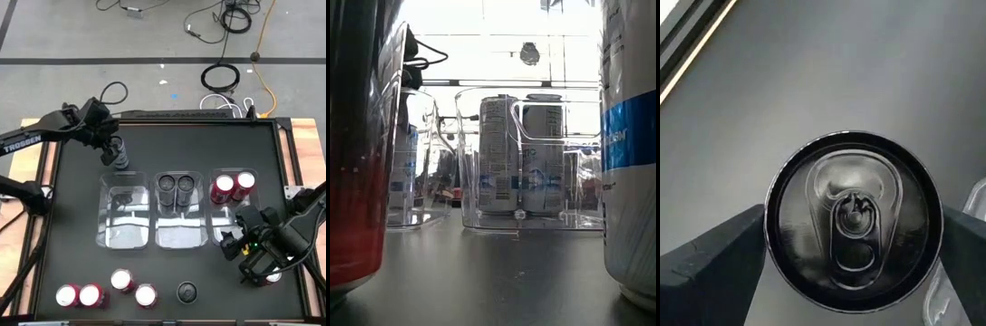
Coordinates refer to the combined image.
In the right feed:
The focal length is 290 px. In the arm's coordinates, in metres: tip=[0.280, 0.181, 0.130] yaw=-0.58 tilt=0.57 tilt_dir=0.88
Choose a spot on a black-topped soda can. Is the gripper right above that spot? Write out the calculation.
Black-topped soda can: pixel (853, 216)
Spot straight below the gripper: (857, 217)
Gap right in the image: about -0.004 m
Gap up in the image: about 0.000 m
Image right, in the arm's axes = (cos(yaw), sin(yaw)) = (cos(-0.58), sin(-0.58)) = (0.836, -0.548)
Image up, in the arm's axes = (-sin(yaw), cos(yaw)) = (0.548, 0.836)
Move = gap right * image right + gap up * image up = -0.004 * (0.836, -0.548) + 0.000 * (0.548, 0.836) = (-0.003, 0.002) m
New position = tip + move = (0.280, 0.181) + (-0.003, 0.002) = (0.277, 0.183) m
Length of the move = sqrt((-0.003)^2 + 0.002^2) = 0.004 m
Lined up (within 0.02 m)? 0.004 < 0.02, so yes
